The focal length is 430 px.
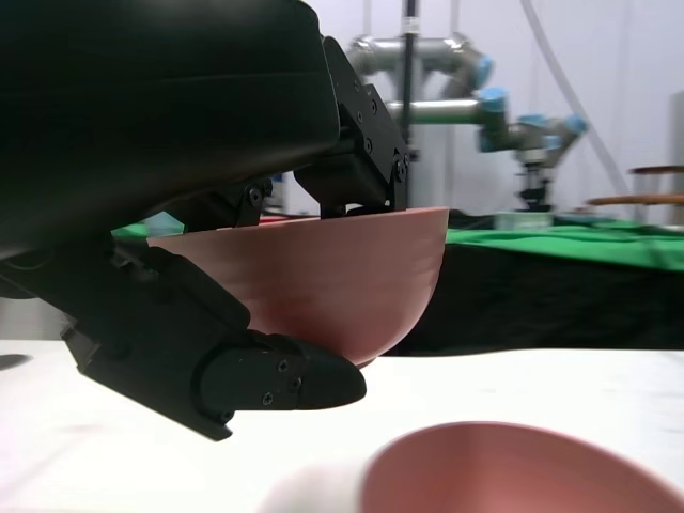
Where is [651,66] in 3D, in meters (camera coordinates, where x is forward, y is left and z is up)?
(1.855, -1.342, 0.840)

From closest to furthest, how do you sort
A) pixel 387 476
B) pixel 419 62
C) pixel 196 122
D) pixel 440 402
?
pixel 196 122
pixel 387 476
pixel 440 402
pixel 419 62

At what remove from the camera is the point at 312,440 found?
0.30 meters

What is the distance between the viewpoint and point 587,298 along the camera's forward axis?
0.80 metres

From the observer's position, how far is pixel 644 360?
1.468 feet

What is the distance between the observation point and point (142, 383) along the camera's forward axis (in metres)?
0.09

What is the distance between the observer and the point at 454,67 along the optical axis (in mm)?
1662

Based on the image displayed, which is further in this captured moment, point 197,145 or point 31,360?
point 31,360

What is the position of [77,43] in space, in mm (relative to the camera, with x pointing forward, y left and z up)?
(54, 35, 28)

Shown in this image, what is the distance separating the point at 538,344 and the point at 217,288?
32.25 inches

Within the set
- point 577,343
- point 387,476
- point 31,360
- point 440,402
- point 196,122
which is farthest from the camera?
point 577,343

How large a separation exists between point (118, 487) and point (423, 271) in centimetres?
22.7

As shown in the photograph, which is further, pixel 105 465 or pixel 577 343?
pixel 577 343

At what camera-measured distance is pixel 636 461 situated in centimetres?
26.9

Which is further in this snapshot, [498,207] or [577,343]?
[498,207]

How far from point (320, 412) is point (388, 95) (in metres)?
1.80

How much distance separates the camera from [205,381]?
92mm

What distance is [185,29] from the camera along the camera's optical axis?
2.50 inches

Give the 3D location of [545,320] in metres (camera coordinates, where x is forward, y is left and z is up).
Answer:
(0.801, -0.375, -0.121)

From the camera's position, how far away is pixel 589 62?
187.4cm

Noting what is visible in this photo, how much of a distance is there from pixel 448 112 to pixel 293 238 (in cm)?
126.7

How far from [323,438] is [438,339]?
0.55 metres

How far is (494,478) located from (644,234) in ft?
3.22
